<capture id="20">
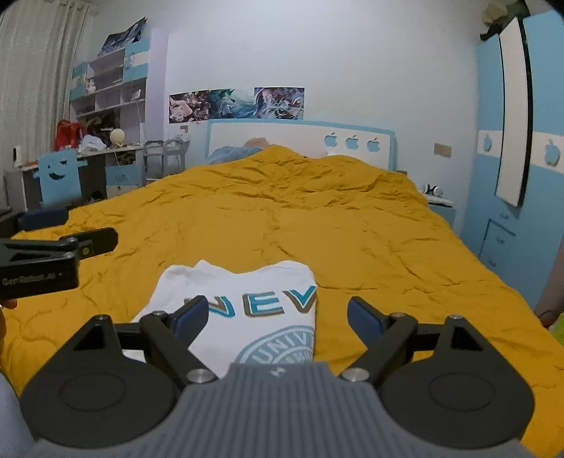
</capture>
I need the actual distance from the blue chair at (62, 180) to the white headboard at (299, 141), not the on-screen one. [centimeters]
191 centimetres

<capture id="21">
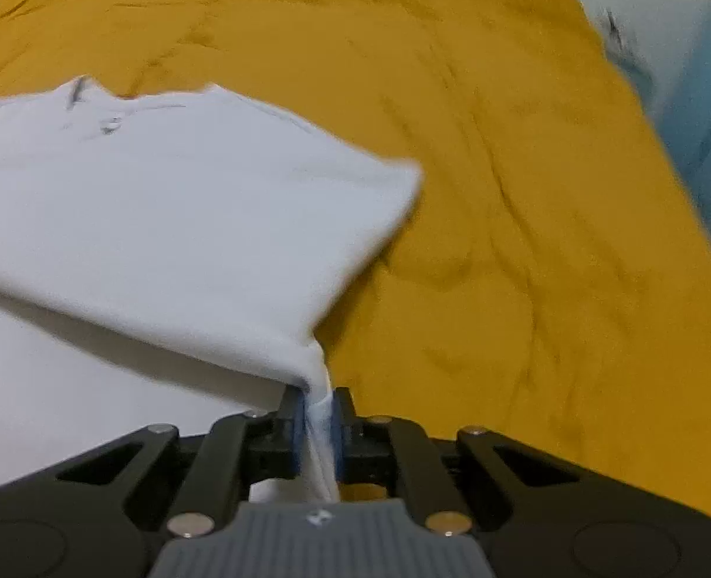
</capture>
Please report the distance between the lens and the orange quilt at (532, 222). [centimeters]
29 centimetres

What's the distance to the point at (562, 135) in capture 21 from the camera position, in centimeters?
41 centimetres

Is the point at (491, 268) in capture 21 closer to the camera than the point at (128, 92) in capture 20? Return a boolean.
true

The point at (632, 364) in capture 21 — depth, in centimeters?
22 centimetres

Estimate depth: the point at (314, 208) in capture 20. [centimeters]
105 centimetres

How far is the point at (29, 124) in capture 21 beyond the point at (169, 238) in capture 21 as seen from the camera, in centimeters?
11 centimetres

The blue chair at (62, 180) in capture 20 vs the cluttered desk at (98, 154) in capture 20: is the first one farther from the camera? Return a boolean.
false

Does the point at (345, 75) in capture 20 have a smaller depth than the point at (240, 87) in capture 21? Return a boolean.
false

